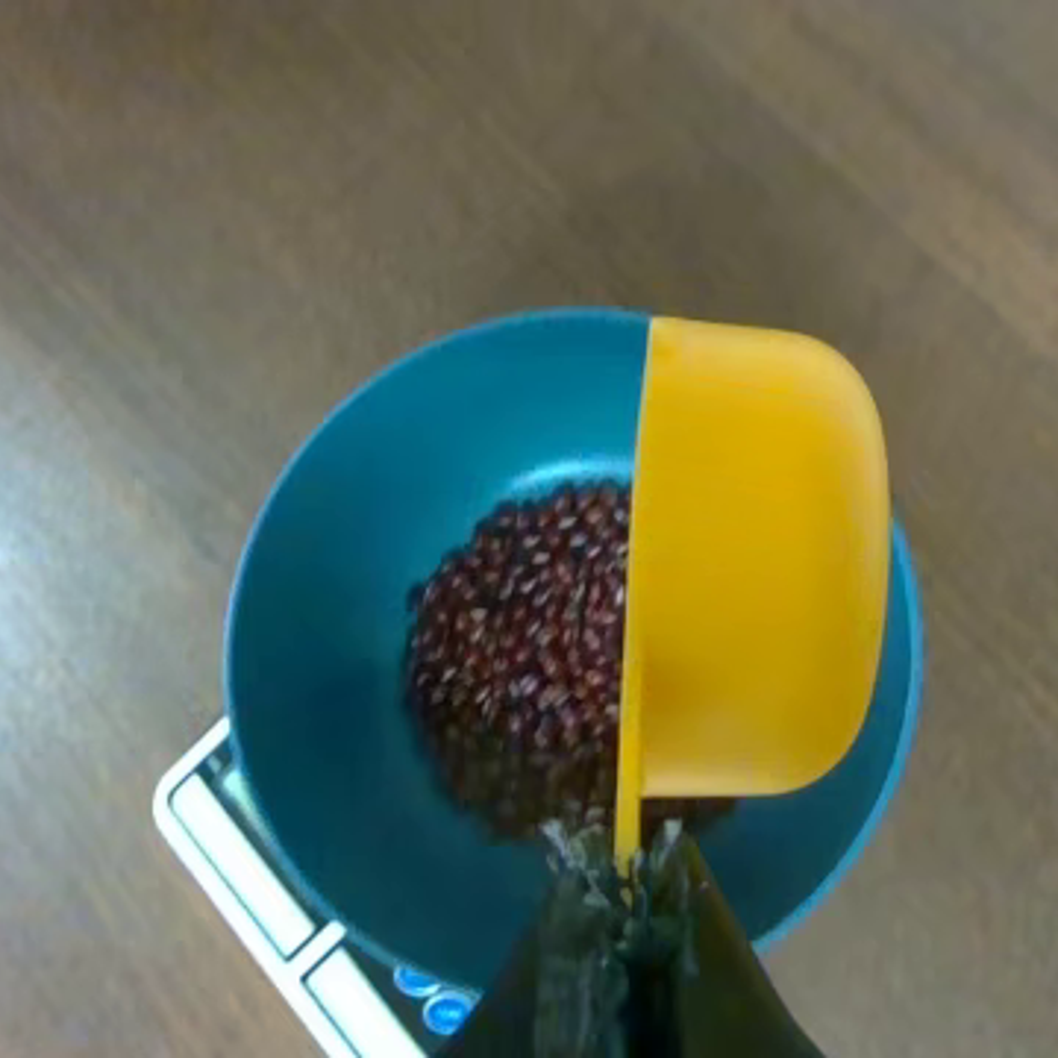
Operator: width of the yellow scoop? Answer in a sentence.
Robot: To grasp the yellow scoop, the gripper must open about 3.0 cm.
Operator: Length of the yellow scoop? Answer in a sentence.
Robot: Based on the photo, the length of the yellow scoop is estimated at 5.7 cm.
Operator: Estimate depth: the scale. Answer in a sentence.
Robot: The range from the camera to the scale is 29.0 cm.
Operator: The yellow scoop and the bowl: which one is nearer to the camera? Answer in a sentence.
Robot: Between the yellow scoop and the bowl, the one closer to the camera is the yellow scoop.
